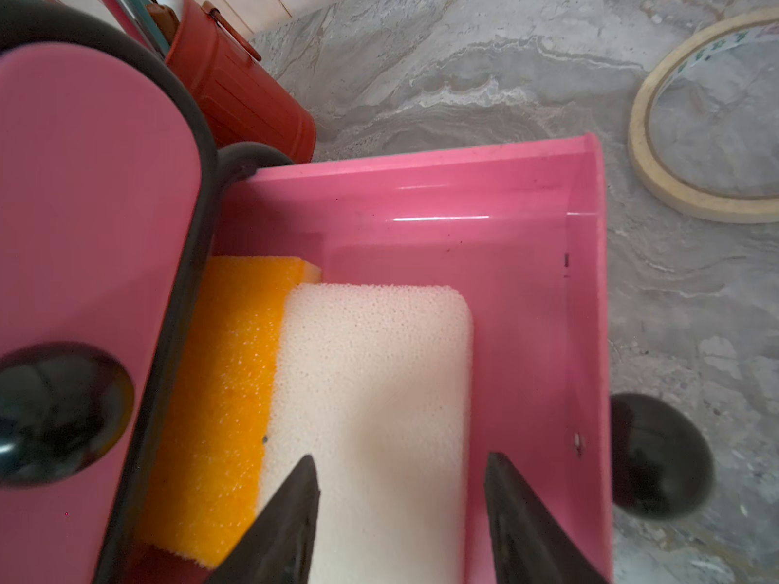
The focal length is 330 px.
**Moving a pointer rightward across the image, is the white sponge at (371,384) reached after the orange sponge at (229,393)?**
yes

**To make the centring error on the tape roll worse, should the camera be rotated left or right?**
left

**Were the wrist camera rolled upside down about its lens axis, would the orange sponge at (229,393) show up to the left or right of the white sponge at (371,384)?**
right

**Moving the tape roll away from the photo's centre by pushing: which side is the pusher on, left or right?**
left

